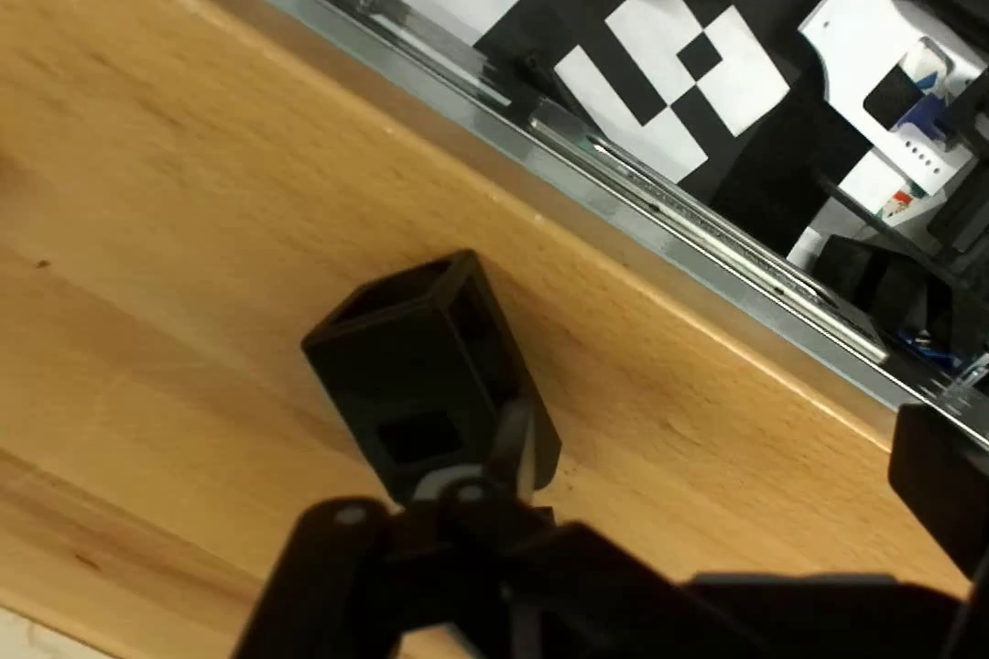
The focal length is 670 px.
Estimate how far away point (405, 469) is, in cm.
20.6
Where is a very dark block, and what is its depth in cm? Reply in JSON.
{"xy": [413, 353], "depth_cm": 19.0}
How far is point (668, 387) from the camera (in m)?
0.232
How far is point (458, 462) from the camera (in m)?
0.204
